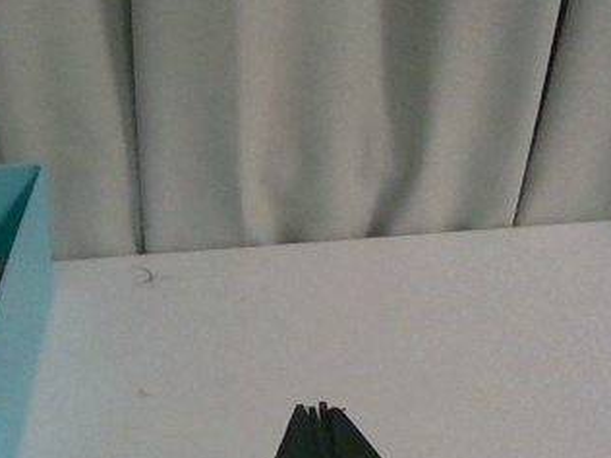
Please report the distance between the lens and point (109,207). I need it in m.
Roughly 0.615 m.
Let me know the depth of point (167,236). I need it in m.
Roughly 0.639 m.
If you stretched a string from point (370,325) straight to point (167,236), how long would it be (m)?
Roughly 0.189 m.
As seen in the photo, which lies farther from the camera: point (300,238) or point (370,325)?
Point (300,238).
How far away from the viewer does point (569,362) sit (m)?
Roughly 0.538 m.
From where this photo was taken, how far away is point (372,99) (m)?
Roughly 0.612 m.
